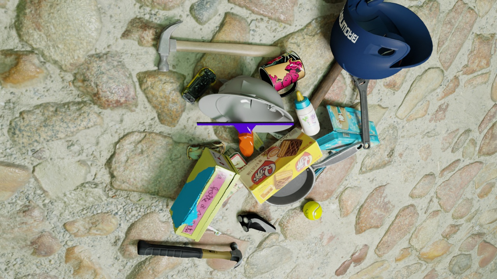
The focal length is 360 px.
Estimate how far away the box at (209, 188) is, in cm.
95.1
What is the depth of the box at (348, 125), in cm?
114.8
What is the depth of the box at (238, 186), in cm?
105.8
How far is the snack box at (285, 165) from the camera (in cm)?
102.0
